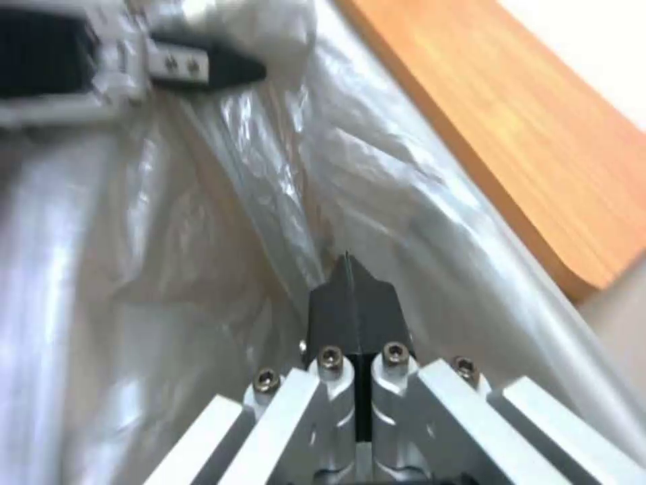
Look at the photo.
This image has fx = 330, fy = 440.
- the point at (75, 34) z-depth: 5.3 inches.
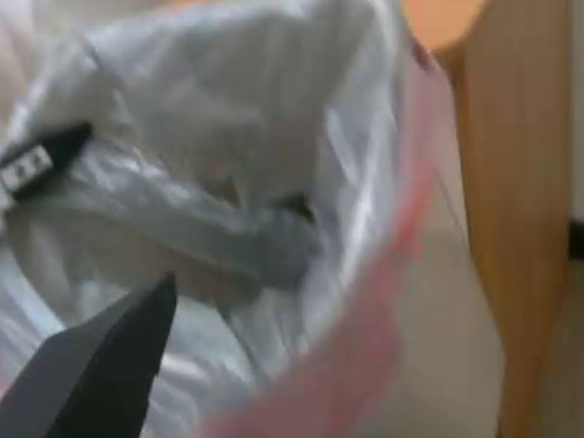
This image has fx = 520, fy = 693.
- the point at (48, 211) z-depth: 13.1 inches.
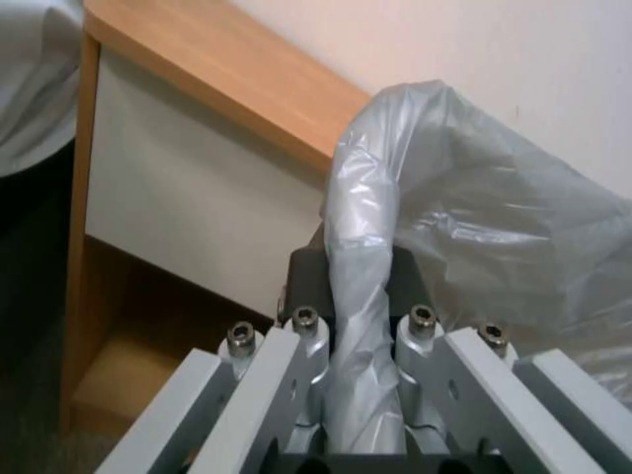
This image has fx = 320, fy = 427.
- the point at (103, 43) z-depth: 8.6 inches.
